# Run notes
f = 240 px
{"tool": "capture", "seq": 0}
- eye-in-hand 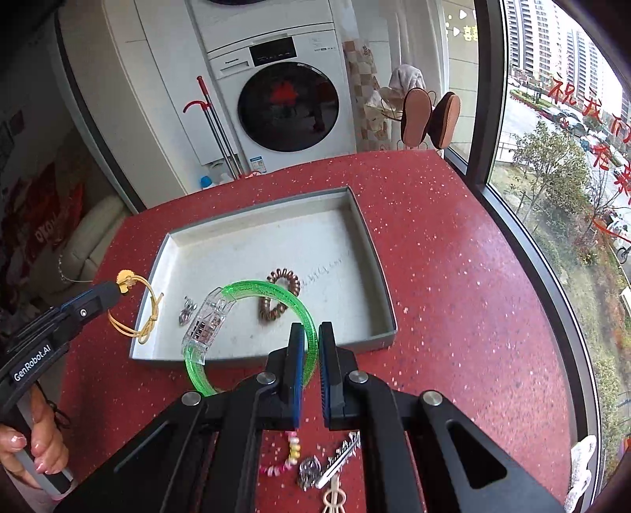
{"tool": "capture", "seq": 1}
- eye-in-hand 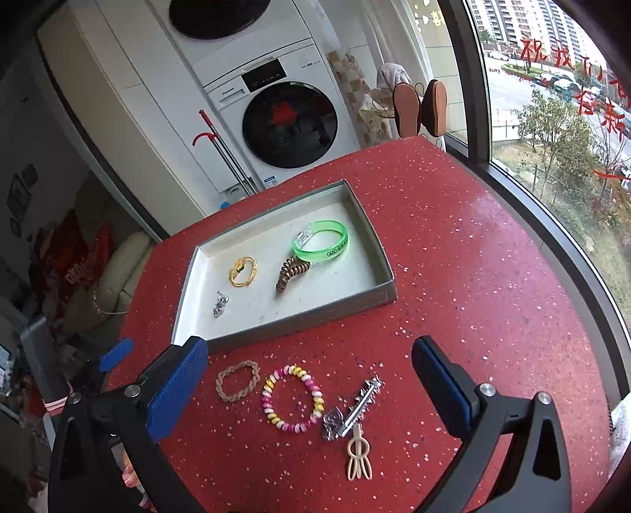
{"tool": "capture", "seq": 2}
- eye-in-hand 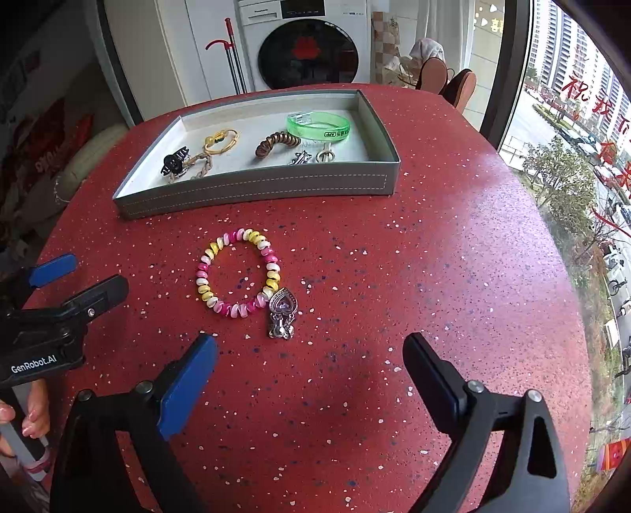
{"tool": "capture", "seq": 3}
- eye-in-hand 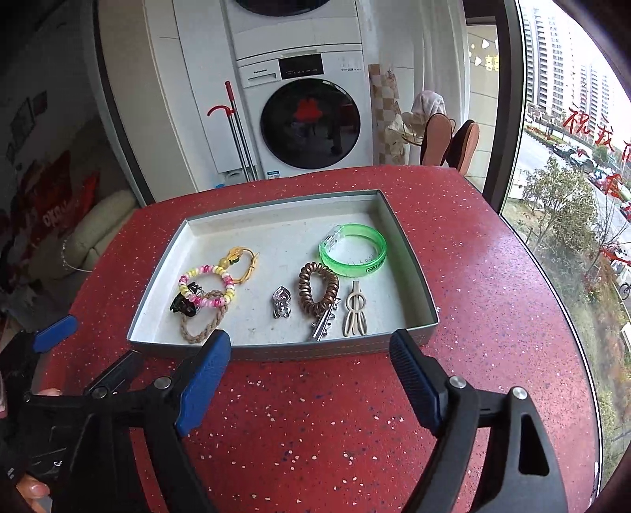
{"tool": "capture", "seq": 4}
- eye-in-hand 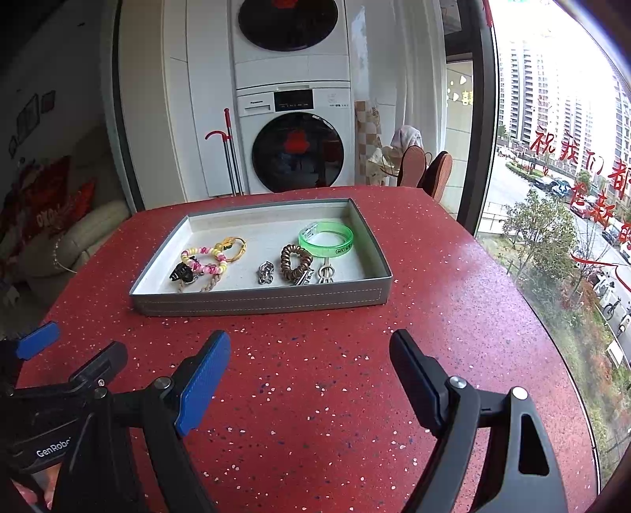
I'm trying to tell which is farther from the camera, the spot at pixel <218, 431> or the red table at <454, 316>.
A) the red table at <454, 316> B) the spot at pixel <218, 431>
A)

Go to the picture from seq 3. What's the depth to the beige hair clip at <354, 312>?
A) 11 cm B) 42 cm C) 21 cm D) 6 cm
C)

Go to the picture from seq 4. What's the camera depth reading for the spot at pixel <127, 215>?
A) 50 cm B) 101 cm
B)

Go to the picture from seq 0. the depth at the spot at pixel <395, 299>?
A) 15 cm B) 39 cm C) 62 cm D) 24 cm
D)

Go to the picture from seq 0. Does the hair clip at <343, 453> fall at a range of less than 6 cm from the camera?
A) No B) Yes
A)

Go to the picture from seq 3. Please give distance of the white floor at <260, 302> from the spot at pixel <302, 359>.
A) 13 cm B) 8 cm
B)

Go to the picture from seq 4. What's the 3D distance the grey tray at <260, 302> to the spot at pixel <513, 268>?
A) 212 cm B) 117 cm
A)

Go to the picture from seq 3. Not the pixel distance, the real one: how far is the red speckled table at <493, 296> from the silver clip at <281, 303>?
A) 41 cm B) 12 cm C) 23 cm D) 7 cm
C)

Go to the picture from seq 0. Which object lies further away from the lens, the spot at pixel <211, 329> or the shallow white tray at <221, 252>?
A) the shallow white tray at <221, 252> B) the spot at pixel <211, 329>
A)

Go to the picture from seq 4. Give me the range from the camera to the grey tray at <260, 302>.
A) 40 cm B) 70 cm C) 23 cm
C)

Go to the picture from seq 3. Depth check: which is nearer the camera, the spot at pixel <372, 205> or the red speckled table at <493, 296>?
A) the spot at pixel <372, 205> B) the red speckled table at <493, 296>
B)

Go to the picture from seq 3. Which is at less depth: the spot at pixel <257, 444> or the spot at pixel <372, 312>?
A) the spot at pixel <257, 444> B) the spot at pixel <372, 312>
A)

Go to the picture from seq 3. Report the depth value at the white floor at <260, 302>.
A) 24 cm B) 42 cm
A)

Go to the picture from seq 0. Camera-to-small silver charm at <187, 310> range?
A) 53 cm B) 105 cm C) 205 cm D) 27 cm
D)

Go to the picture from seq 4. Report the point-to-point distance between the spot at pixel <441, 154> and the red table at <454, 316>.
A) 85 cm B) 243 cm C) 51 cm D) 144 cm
A)

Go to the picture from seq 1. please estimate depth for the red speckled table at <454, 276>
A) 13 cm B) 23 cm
B)

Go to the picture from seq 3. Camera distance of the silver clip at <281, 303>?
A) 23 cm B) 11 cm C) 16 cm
A)

